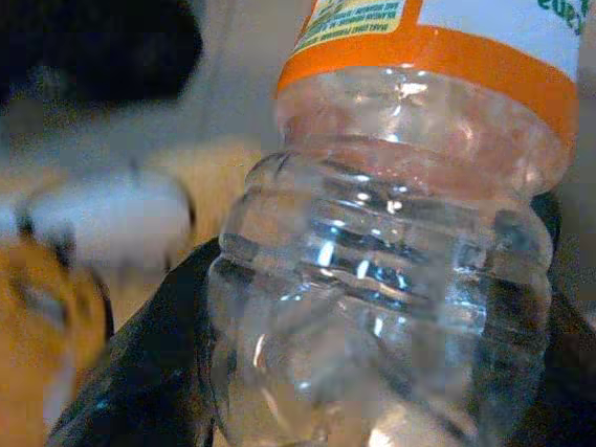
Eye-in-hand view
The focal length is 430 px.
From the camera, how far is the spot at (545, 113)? 6.6 centimetres.
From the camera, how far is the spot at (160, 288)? 7.5 centimetres.
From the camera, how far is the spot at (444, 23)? 6.3 centimetres.
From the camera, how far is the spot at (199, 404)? 6.7 centimetres.
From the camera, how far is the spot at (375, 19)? 6.8 centimetres.
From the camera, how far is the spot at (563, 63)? 6.7 centimetres.
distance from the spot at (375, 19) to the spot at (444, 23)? 1.1 centimetres.
